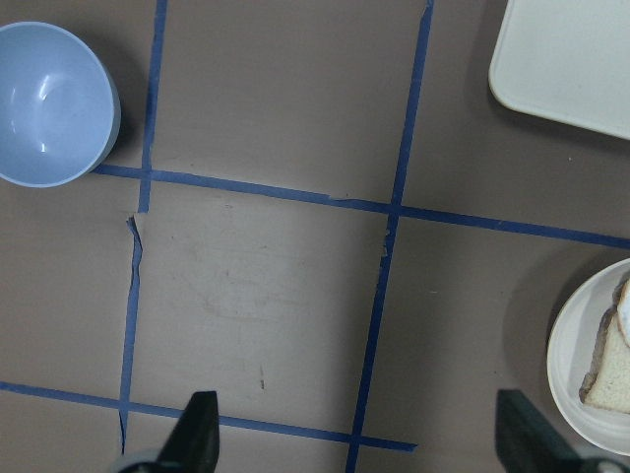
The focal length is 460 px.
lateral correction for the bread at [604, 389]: Right.
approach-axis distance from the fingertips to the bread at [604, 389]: 26.6 cm.
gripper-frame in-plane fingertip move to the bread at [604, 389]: Right: 26.1 cm and down: 11.8 cm.
